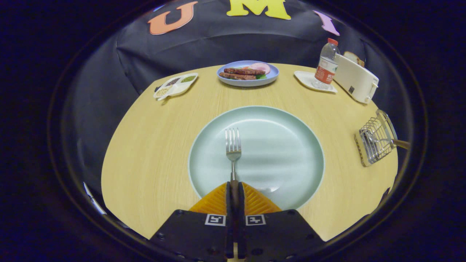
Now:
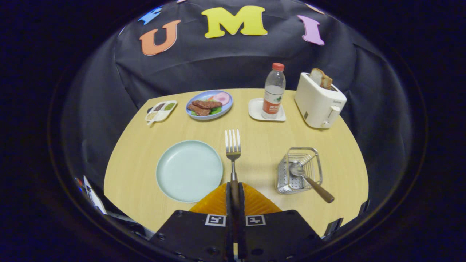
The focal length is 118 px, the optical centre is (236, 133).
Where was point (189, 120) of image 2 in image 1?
[225, 89]
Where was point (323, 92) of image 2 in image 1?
[365, 70]
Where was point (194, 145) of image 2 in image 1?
[255, 115]
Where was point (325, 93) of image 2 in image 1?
[367, 71]
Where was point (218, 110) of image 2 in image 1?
[264, 78]
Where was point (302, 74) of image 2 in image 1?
[337, 54]
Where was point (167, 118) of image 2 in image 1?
[188, 90]
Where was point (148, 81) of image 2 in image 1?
[155, 61]
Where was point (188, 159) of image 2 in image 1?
[249, 137]
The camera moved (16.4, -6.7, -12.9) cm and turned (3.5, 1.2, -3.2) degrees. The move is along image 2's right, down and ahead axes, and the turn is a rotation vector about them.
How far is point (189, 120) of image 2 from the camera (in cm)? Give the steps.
Same point in image 1: (225, 89)
Lens distortion: too large to triangulate
Depth ~ 45.6 cm
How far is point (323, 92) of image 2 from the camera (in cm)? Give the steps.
Same point in image 1: (365, 70)
Lens distortion: too large to triangulate
Depth ~ 25.4 cm
